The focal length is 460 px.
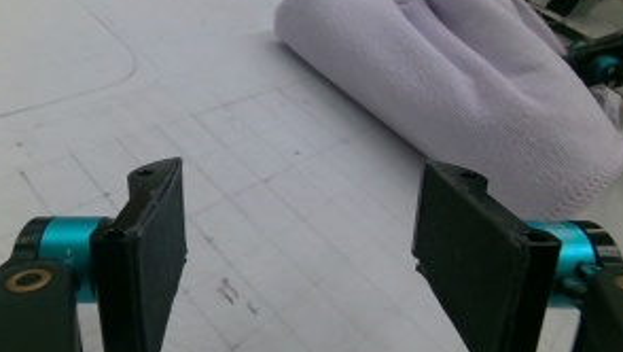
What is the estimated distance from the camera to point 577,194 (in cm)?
20.7

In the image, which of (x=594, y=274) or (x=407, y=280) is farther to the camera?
(x=407, y=280)

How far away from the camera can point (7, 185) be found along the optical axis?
146mm

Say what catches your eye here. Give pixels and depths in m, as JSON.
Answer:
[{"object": "towel", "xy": [463, 77], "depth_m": 0.231}]

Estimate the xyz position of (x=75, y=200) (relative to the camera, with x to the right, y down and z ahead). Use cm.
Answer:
(-8.3, 0.9, 15.2)

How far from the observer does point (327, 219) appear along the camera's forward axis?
19.0 cm

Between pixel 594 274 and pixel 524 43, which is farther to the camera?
pixel 524 43

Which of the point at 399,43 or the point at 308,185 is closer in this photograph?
the point at 308,185

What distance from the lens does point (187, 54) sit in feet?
0.81

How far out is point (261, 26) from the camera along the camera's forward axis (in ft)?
0.99

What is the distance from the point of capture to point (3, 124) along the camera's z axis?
6.47 inches

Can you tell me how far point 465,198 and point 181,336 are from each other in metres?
0.09

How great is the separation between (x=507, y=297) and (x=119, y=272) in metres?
0.06

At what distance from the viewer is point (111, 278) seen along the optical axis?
67mm

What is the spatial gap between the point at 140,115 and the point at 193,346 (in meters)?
0.11

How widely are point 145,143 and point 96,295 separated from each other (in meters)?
0.12

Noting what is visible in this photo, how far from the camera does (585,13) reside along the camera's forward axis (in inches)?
122.63

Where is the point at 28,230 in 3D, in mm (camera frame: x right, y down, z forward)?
(-49, 9, 74)
